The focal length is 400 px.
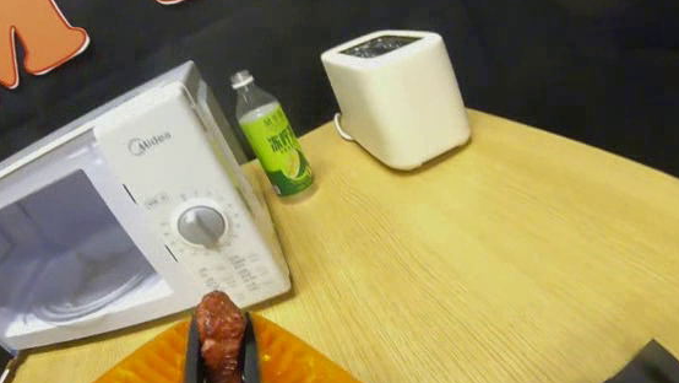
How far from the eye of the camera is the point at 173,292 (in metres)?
0.335

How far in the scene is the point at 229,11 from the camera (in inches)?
23.44

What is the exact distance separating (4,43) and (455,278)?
31.19 inches

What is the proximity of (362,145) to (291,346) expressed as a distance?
0.500 meters

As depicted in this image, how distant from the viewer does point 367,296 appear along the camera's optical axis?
34.4 cm

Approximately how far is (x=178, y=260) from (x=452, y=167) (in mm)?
340

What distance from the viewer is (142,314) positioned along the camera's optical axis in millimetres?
344

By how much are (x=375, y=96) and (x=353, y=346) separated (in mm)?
294

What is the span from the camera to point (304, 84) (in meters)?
0.705

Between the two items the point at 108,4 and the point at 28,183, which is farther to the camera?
the point at 108,4

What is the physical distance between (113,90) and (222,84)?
0.200m

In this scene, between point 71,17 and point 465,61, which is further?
point 465,61

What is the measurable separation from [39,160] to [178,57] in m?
0.432

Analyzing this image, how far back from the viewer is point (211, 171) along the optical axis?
278 millimetres

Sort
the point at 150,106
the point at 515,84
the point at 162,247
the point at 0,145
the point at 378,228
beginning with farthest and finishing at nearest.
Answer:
the point at 515,84 > the point at 0,145 > the point at 378,228 > the point at 162,247 > the point at 150,106

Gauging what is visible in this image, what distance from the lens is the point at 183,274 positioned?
1.052ft

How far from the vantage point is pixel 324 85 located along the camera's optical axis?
0.720m

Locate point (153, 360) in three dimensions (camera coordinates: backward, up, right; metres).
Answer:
(-0.094, -0.057, -0.048)

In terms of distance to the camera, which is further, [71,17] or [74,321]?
[71,17]

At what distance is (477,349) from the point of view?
256mm

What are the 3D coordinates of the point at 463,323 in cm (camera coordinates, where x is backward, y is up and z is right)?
(-28.3, -11.6, 10.4)

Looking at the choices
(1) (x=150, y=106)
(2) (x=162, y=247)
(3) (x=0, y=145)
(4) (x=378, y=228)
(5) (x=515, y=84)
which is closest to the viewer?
(1) (x=150, y=106)

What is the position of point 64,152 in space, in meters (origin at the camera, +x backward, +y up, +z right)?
(-0.247, 0.030, -0.210)
